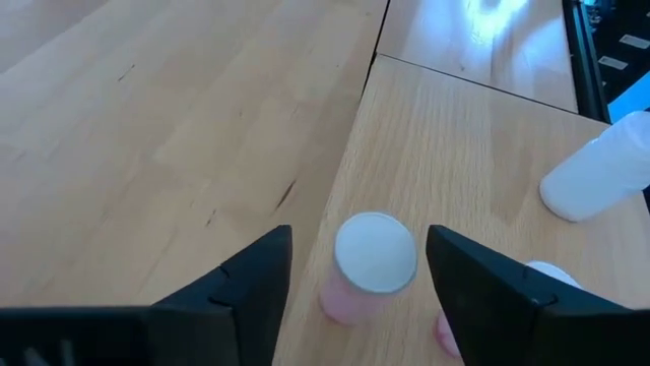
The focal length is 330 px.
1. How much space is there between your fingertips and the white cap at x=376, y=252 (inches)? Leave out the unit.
0.4
